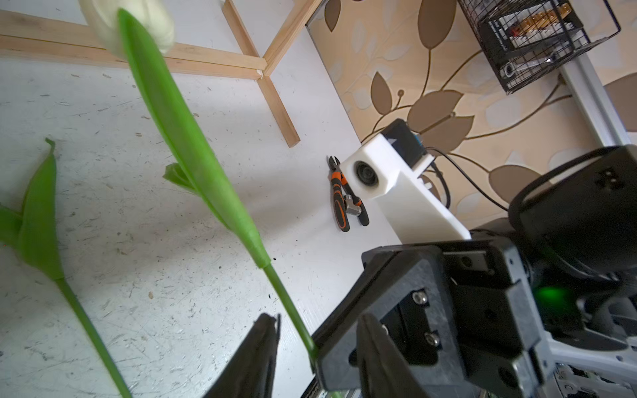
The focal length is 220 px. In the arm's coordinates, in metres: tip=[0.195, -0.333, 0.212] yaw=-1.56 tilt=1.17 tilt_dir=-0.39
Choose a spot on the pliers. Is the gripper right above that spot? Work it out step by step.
Pliers: pixel (348, 205)
Going straight down, the gripper lands at: (183, 334)
Gap right in the picture ≈ 0.234 m
Gap up in the picture ≈ 0.214 m
Picture right, in the arm's axes = (cos(yaw), sin(yaw)) = (cos(-1.56), sin(-1.56)) = (0.011, -1.000)
Picture up, in the arm's axes = (-sin(yaw), cos(yaw)) = (1.000, 0.011)
Move = gap right * picture right + gap up * picture up = 0.234 * (0.011, -1.000) + 0.214 * (1.000, 0.011) = (0.217, -0.232) m
New position = tip + move = (0.195, -0.333) + (0.217, -0.232) = (0.412, -0.565) m
Length of the move = sqrt(0.217^2 + (-0.232)^2) = 0.318 m
Lined up (within 0.02 m)? 0.318 >= 0.02, so no
